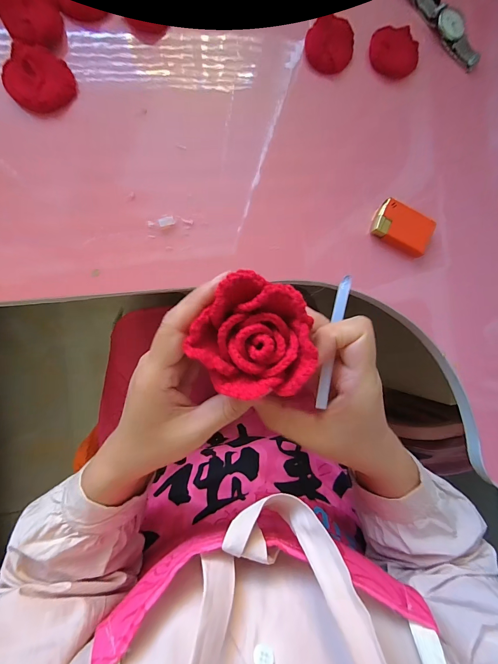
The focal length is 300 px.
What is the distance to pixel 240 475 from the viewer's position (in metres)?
0.361

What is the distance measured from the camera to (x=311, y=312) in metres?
0.209

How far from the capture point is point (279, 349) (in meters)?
0.180

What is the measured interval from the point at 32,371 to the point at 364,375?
1.043m

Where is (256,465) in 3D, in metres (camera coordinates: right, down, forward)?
(0.009, 0.163, 0.369)

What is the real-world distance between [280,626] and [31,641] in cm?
17.4

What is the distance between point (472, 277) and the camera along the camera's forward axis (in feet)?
1.916

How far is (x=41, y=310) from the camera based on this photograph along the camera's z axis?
93.0 cm

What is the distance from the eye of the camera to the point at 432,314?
689mm

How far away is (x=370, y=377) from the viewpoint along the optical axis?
0.191 m

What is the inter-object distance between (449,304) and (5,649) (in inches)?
31.02

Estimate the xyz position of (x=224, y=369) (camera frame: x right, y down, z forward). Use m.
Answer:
(-0.015, 0.022, 0.177)

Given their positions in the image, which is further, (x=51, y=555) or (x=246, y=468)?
(x=246, y=468)

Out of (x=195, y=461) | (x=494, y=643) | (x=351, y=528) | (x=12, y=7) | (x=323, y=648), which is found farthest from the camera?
(x=195, y=461)

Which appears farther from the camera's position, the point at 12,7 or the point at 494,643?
the point at 12,7

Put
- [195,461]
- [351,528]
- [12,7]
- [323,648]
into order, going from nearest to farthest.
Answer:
[323,648], [12,7], [351,528], [195,461]

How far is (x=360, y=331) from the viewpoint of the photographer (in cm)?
18.4

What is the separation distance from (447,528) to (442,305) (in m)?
0.522

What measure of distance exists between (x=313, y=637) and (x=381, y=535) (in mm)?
131

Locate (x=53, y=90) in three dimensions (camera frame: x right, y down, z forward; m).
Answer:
(-0.167, -0.206, 0.257)

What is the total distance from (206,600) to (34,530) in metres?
0.165

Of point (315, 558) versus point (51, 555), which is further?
point (51, 555)

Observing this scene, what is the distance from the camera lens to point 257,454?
38.1 cm
